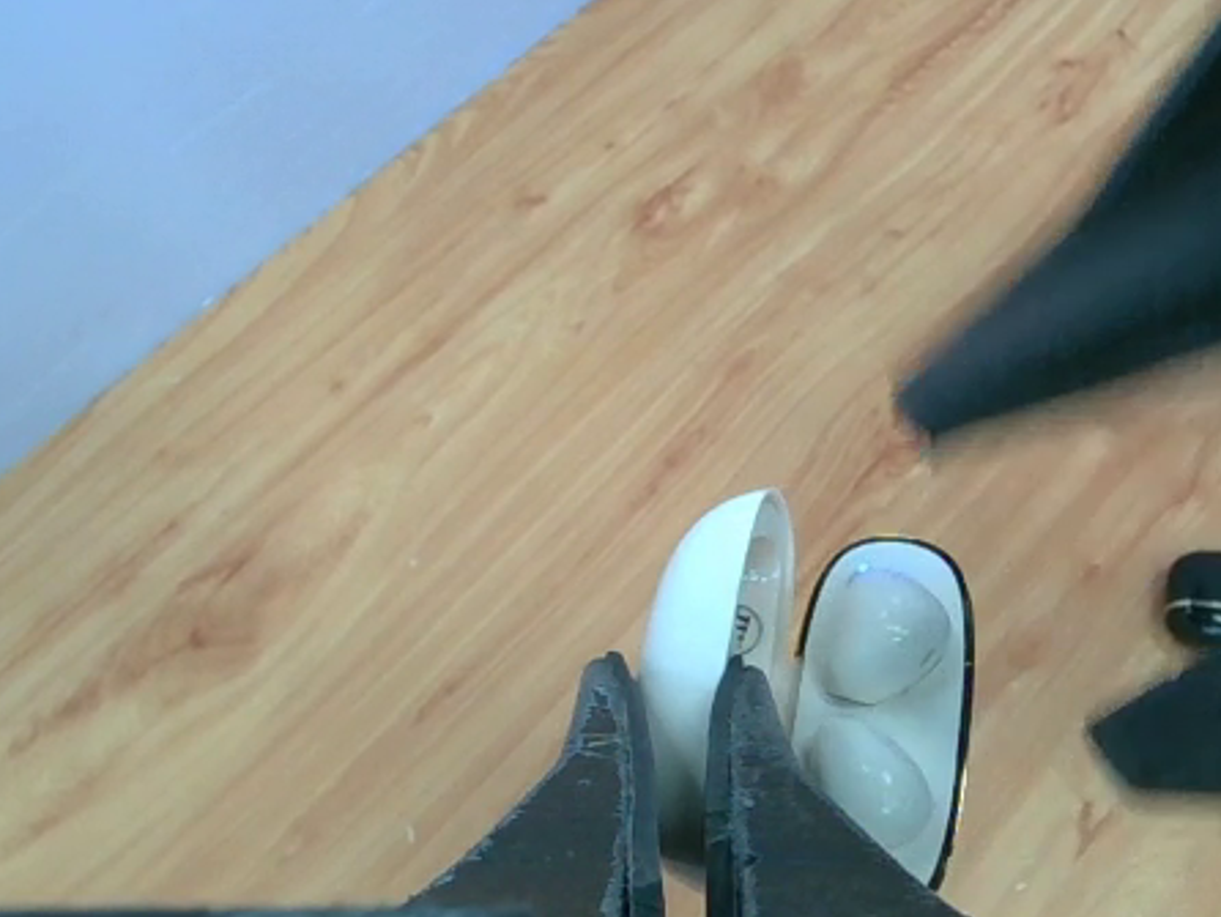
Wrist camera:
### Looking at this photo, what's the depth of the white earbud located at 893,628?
15.1 cm

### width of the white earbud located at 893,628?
1.8 cm

